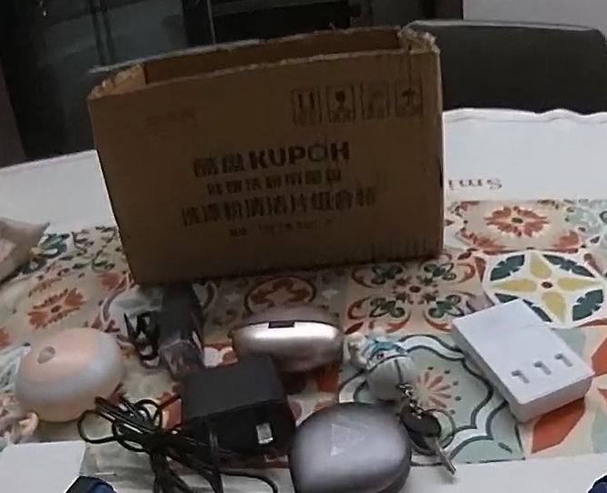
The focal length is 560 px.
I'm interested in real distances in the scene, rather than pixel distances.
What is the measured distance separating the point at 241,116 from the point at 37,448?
0.227 m

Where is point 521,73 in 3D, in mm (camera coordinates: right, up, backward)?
(353, 297, -855)

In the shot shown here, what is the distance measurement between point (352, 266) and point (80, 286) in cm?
22.3

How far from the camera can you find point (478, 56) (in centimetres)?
87.2

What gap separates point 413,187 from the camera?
1.208ft

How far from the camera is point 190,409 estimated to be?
25.5 centimetres

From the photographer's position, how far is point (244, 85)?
0.337 metres

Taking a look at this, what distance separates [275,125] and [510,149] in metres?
0.347

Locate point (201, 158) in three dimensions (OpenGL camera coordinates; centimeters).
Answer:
(-6.7, 5.9, -36.2)

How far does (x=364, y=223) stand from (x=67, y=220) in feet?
1.172

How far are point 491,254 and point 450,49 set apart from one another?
0.600 metres

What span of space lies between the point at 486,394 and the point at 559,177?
12.67 inches

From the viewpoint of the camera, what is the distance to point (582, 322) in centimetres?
31.4

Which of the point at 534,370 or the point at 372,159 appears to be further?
the point at 372,159

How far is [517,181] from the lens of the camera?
0.512m

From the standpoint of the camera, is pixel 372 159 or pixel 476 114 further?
pixel 476 114

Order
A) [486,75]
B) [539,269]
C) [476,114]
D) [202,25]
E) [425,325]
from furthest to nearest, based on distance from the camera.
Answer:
[202,25] → [486,75] → [476,114] → [539,269] → [425,325]

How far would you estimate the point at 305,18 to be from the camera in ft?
10.780

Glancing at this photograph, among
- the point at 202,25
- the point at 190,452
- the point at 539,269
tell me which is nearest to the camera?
the point at 190,452

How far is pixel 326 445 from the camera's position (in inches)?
8.96

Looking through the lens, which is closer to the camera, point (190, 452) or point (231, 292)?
point (190, 452)

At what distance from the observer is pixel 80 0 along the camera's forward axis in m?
1.605

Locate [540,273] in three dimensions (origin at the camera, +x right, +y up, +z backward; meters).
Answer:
(0.165, -0.016, -0.367)
